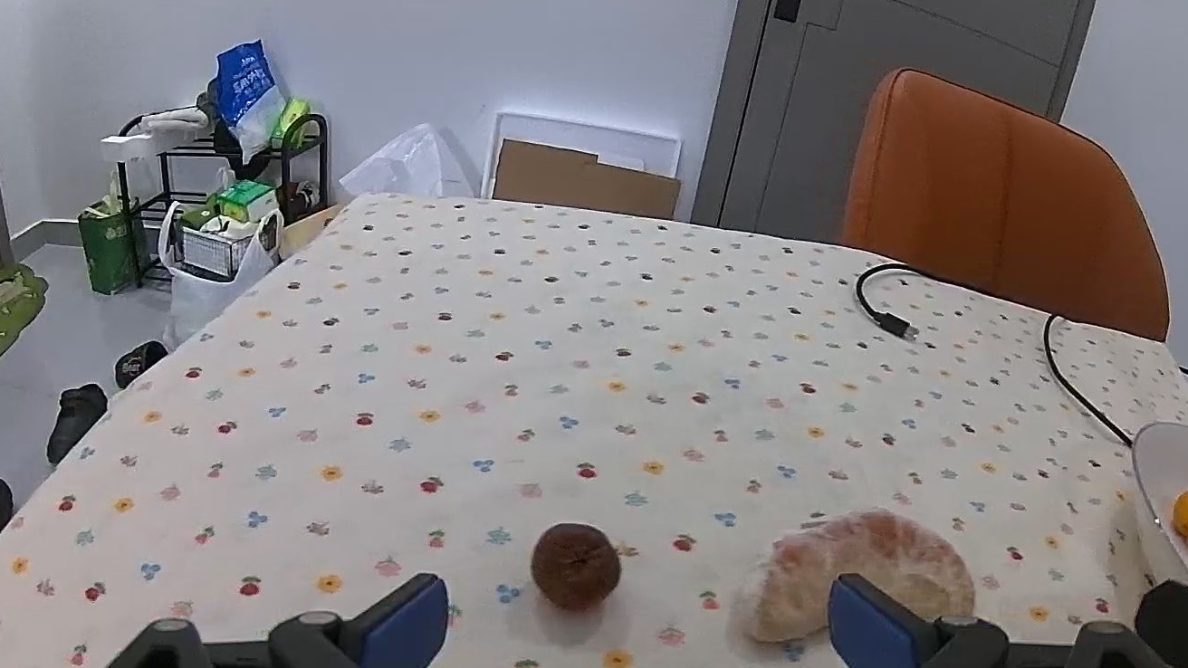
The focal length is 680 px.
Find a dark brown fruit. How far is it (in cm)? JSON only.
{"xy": [575, 560], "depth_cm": 18.5}
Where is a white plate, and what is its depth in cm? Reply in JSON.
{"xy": [1173, 458], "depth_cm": 28.0}
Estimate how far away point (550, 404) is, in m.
0.270
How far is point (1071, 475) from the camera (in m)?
0.293
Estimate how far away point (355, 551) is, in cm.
19.2
